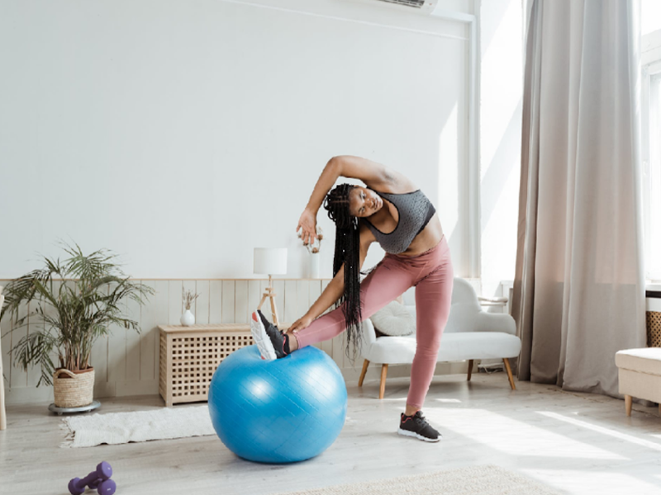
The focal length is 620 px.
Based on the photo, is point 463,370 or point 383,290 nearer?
point 383,290

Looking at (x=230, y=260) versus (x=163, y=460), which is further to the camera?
(x=230, y=260)

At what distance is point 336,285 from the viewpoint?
110 inches

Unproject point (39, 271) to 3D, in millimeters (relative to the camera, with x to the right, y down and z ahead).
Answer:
(-1786, 149, 3828)

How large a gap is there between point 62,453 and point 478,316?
3071 millimetres

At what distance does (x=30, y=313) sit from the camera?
13.2 feet

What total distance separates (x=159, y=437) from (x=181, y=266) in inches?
62.5

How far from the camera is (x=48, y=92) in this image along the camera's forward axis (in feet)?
13.6

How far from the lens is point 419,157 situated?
16.9ft

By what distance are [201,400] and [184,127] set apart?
1.91 metres

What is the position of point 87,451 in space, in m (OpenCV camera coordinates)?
(-1.11, 0.93, 2.84)

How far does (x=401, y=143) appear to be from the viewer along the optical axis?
16.7 ft

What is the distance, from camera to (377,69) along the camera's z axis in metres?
5.05

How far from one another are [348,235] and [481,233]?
109 inches

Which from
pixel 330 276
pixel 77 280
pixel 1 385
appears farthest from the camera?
pixel 330 276

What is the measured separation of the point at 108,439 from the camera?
3.00 m

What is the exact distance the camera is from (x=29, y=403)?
396 cm

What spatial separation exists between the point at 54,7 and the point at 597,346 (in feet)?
14.2

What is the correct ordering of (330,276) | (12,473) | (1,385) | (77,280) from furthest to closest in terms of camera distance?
1. (330,276)
2. (77,280)
3. (1,385)
4. (12,473)

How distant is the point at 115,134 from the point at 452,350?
2.74 m

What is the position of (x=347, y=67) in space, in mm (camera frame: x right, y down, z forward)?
(136, -1441, 4944)

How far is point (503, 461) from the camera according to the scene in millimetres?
2679

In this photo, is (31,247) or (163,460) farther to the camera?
(31,247)
